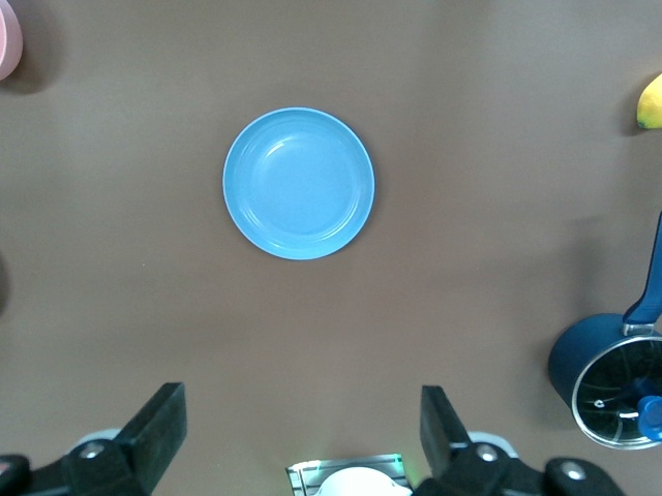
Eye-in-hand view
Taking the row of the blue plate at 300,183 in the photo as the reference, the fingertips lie below it.
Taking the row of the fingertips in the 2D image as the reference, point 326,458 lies below it.
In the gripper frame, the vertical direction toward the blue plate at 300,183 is up.
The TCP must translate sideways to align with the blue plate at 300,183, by 1.2 inches left.
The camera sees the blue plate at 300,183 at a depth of 21.4 inches.
